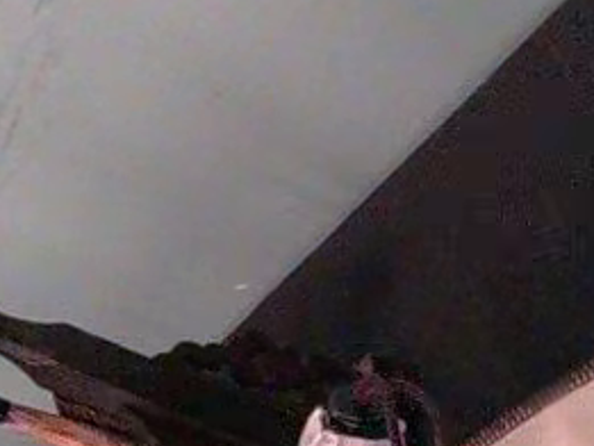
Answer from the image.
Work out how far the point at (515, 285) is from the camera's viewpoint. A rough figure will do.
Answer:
Roughly 31 cm
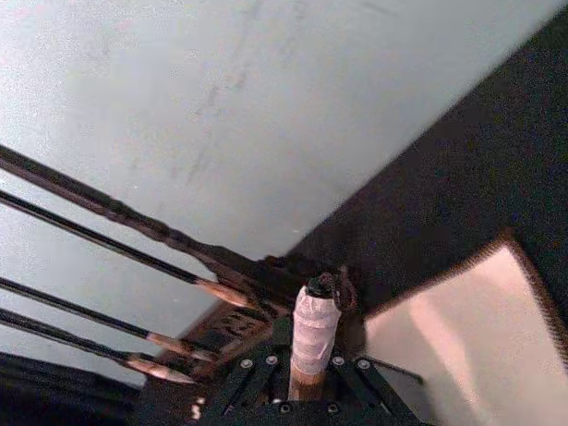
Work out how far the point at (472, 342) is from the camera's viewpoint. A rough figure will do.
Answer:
Roughly 20 cm
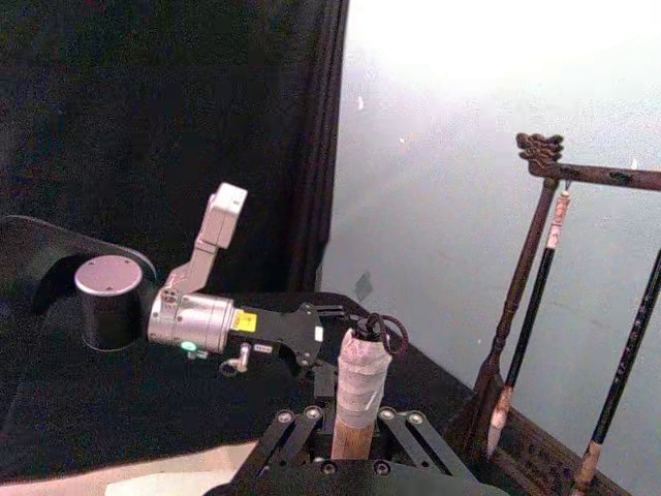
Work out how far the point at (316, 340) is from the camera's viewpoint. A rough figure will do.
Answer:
Roughly 42 cm
